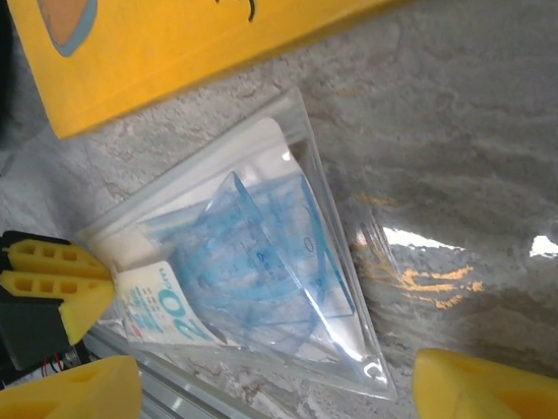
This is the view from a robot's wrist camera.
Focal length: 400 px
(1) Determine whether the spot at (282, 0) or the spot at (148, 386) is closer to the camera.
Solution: spot at (282, 0)
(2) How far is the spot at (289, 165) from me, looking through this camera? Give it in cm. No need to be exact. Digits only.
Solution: 12
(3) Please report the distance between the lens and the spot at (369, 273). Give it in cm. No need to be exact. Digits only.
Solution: 11
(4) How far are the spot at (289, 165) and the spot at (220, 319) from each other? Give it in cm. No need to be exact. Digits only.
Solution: 9
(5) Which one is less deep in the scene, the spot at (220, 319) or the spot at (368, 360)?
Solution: spot at (368, 360)
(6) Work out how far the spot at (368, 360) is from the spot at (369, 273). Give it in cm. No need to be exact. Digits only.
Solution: 3
